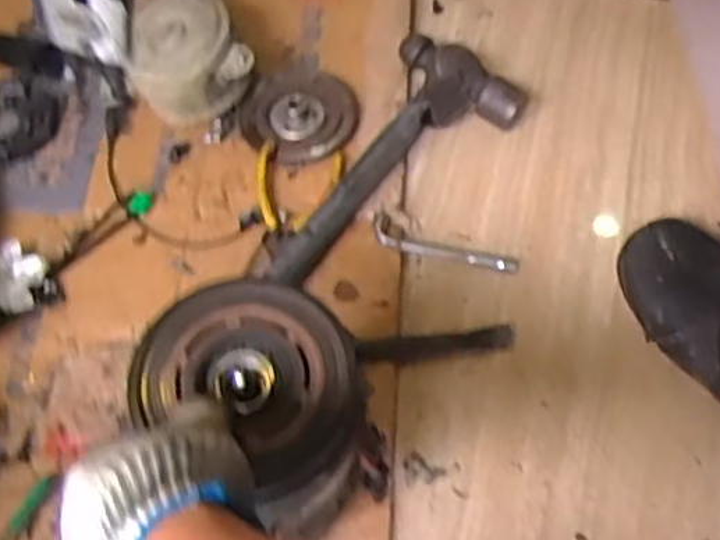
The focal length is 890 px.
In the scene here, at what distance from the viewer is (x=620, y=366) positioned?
669 mm

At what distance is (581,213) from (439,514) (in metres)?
0.287

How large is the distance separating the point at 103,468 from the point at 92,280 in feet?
1.197

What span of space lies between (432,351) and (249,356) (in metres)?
0.232

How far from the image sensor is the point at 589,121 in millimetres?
796

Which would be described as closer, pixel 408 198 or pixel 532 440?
pixel 532 440

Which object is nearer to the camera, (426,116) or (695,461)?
(695,461)

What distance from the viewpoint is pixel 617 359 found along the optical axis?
67.1 cm

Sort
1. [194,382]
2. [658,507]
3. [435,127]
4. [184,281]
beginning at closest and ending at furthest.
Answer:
[194,382], [658,507], [184,281], [435,127]

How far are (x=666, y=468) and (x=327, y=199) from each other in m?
0.331

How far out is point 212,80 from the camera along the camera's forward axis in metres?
0.720

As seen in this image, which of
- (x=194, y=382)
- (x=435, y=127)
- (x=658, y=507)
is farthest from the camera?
(x=435, y=127)

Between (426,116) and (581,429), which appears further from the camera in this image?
(426,116)

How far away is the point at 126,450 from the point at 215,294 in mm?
128

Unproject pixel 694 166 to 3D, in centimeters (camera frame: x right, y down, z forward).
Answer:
(29.0, -9.0, 76.5)

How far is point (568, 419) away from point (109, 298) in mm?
361

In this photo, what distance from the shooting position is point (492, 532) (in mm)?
604

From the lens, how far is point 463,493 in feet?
2.025

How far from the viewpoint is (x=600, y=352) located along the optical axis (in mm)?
674

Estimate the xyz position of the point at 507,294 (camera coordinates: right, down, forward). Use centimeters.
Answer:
(11.6, 1.9, 69.6)

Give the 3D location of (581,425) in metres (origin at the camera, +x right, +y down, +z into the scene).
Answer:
(0.162, 0.114, 0.645)

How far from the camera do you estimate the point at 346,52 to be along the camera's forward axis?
0.819 meters

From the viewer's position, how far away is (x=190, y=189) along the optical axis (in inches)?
28.97
